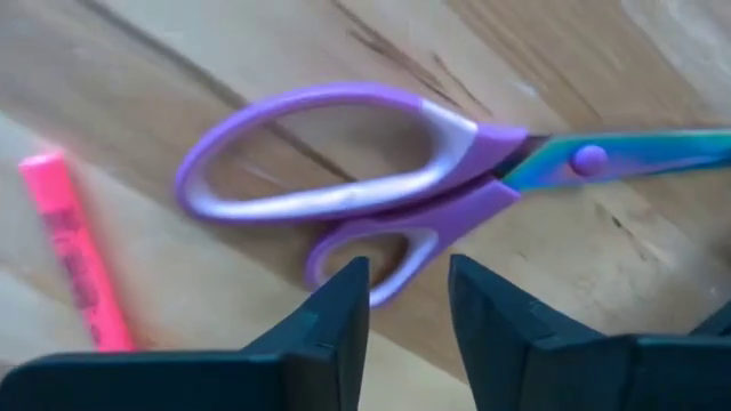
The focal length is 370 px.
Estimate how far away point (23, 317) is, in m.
0.135
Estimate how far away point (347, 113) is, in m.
0.114
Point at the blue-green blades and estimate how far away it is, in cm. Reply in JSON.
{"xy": [640, 154], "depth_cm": 11.9}
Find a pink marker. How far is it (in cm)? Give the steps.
Position in the image: (78, 251)
Opposite edges: (60, 262), (98, 246)
Size in pixels = √((98 − 60)² + (262 − 246)²) = 41 px
Actual size ≈ 1.3 cm
Distance from the camera = focal length × actual size / size in pixels = 370 × 1.3 / 41 = 11.7 cm
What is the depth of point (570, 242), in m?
0.131
